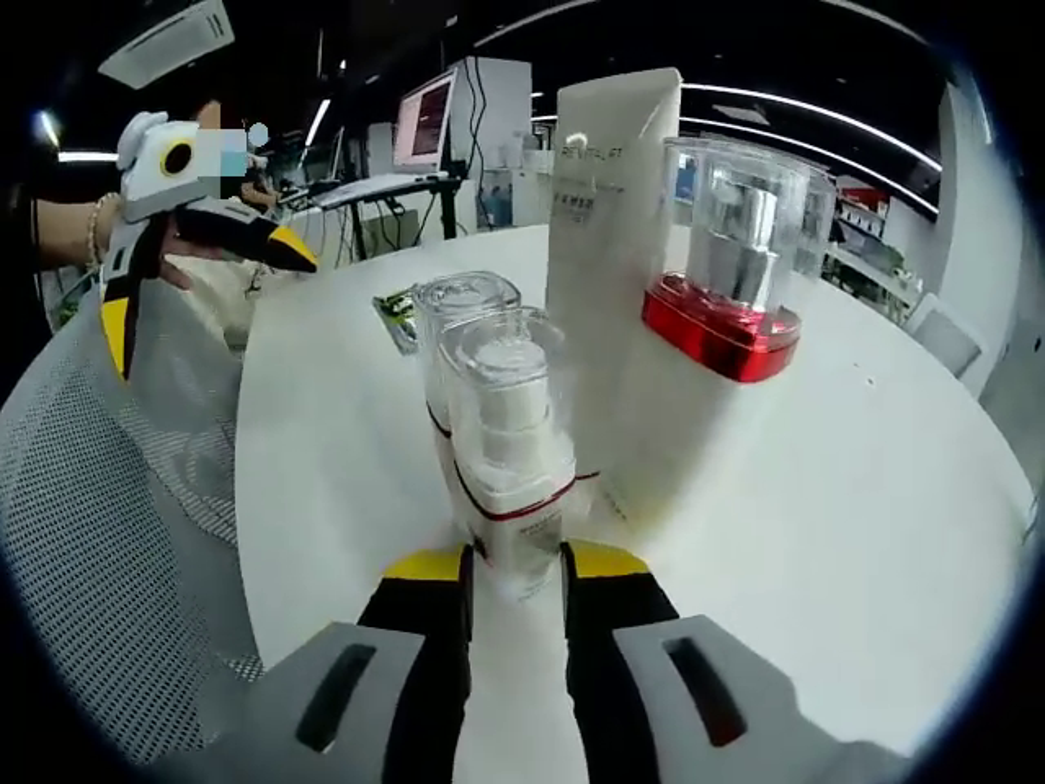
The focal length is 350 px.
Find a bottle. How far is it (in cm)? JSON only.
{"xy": [510, 374], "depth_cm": 6.6}
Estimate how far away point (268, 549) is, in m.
0.144
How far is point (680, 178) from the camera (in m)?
0.066
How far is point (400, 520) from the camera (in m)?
0.169
